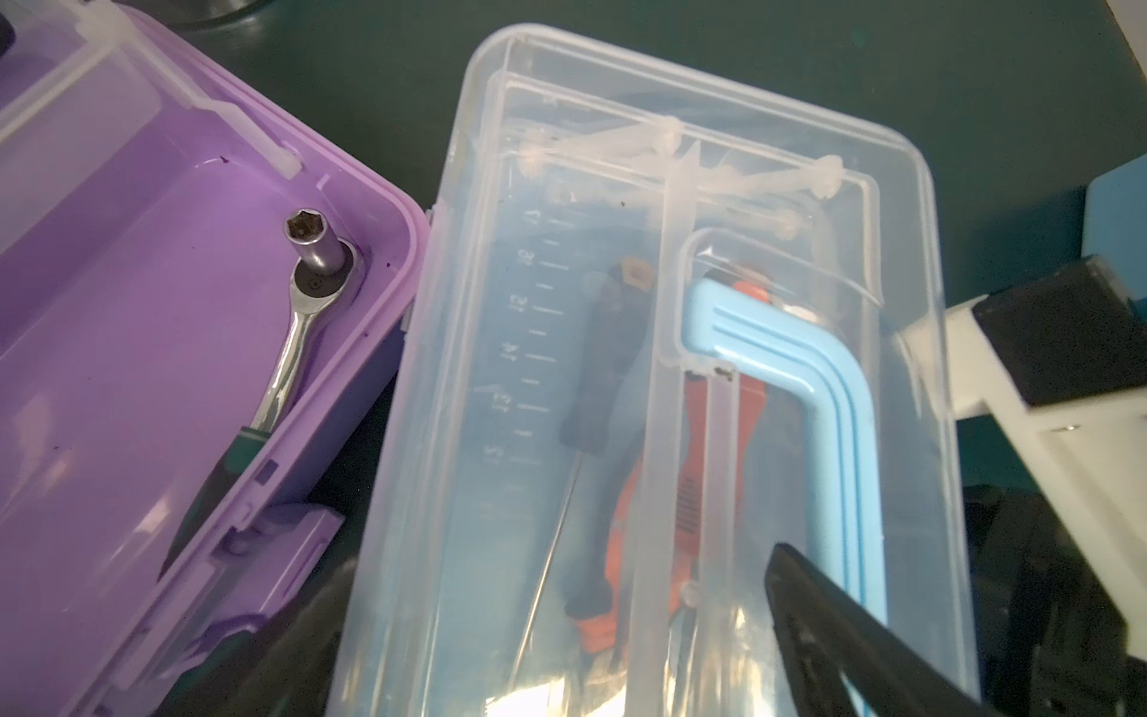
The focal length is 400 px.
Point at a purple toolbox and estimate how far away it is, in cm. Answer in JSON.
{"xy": [157, 170], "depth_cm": 19.0}
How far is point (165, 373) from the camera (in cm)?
18.0
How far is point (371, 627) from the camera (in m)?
0.092
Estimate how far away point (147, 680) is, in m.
0.108
